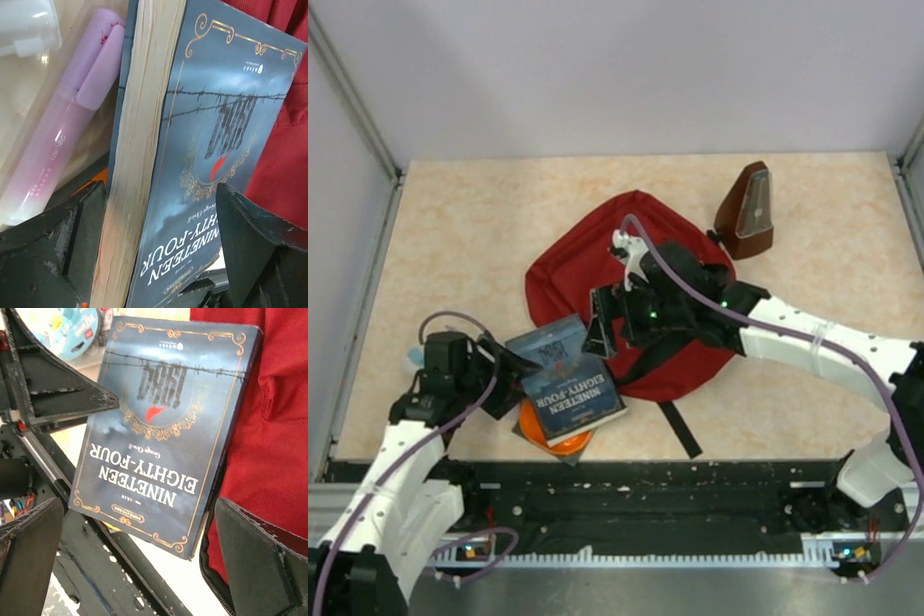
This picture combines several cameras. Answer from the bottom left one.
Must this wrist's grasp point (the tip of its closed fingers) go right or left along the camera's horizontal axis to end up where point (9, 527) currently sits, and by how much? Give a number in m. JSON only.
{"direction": "left", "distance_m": 0.044}

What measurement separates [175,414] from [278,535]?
178 millimetres

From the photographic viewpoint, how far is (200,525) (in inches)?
9.87

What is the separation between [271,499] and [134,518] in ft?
0.42

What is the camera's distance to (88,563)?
1.247 ft

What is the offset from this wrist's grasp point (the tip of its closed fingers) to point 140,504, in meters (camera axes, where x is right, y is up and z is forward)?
(-0.005, -0.021, 0.126)

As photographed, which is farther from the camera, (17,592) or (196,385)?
(196,385)

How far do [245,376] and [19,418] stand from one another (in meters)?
0.19

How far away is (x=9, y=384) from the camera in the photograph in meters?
0.22

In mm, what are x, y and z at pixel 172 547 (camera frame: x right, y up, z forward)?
(17, -80, 262)

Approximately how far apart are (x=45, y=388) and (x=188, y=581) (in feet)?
0.82

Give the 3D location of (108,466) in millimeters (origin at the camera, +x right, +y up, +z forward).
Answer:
(-48, -5, 290)

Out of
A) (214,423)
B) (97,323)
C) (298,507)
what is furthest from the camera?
(97,323)

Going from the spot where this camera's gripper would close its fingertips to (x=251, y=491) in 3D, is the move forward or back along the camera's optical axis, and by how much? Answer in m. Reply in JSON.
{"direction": "forward", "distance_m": 0.084}

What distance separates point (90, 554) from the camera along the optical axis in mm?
378

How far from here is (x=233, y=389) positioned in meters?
0.23

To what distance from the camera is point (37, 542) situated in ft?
0.35

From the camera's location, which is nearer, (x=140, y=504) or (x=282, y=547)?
(x=282, y=547)

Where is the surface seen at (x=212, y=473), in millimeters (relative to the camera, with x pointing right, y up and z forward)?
(50, -10, 243)

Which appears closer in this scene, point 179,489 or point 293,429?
point 293,429

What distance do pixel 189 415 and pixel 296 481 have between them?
0.336 ft

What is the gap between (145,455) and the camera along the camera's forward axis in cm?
27.1

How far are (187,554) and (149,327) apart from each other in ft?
0.71

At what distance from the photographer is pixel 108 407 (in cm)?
25.3

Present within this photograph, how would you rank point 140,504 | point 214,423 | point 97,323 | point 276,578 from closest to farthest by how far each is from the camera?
point 276,578 < point 214,423 < point 140,504 < point 97,323

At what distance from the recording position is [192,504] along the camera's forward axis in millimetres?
252

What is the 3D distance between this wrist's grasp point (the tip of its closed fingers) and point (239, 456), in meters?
0.13
